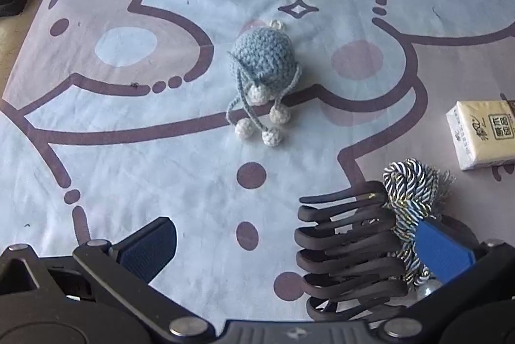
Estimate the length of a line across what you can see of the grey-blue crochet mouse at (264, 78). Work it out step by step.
Real span ≈ 7.9 cm
Edge pixels: (262, 134), (267, 27)
Span in the image = √((267 - 262)² + (134 - 27)²) = 107 px
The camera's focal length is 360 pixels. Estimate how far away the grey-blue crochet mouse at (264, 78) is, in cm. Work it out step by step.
Depth = focal length × real span / span in the image = 360 × 7.9 / 107 = 26.6 cm
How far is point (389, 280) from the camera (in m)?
0.199
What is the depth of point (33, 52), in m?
0.301
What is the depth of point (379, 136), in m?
0.285
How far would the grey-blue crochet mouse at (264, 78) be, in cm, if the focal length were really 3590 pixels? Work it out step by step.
Depth = focal length × real span / span in the image = 3590 × 7.9 / 107 = 265.1 cm
